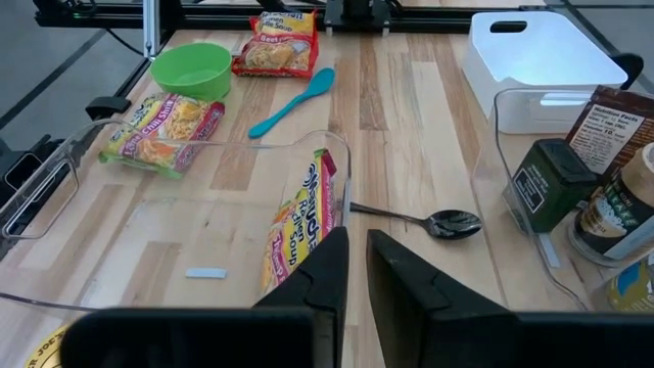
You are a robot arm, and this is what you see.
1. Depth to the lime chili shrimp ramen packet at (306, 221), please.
roughly 25.2 centimetres
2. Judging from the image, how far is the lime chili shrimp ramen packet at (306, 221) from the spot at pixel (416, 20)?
roughly 55.1 centimetres
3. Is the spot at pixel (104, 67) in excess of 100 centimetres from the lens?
yep
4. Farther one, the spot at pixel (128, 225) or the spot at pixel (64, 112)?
the spot at pixel (64, 112)
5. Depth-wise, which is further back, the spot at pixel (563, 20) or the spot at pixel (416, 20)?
the spot at pixel (416, 20)
